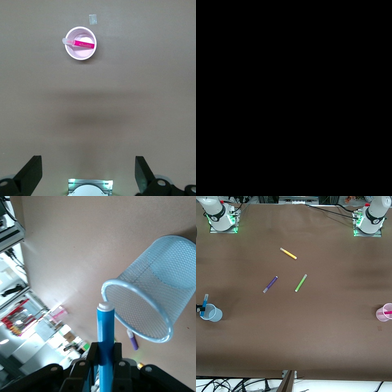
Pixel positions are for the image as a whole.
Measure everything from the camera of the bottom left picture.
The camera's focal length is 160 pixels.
> Tell me how far into the scene the marker near (105, 335) sits, measured from the camera. I need it in centimetres.
About 13.8 cm.
